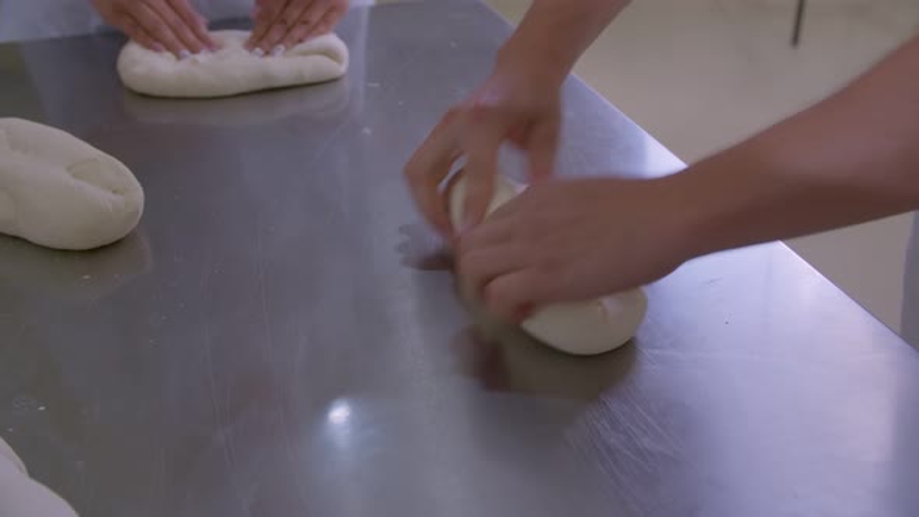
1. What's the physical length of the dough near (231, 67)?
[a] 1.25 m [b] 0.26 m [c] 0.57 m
[b] 0.26 m
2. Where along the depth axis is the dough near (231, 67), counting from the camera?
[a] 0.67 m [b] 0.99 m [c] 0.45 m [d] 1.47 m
[d] 1.47 m
